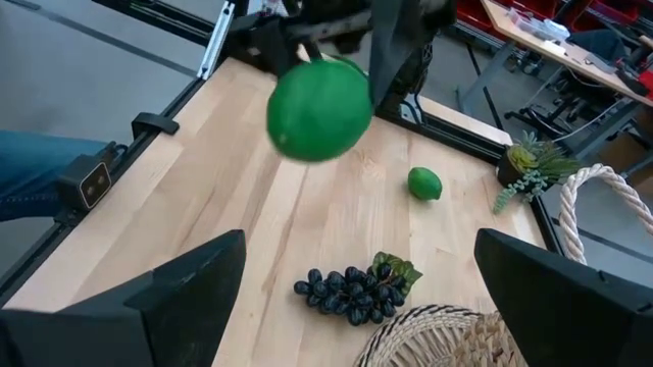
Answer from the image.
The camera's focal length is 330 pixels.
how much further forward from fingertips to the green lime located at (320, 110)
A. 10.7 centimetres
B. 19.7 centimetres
A
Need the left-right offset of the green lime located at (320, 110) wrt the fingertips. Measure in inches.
0.6 inches to the left
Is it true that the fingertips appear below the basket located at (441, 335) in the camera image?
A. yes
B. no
B
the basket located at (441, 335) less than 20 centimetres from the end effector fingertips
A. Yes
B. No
B
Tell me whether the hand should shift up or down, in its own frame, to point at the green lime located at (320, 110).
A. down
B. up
B
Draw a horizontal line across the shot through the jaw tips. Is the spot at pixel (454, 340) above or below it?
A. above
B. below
B
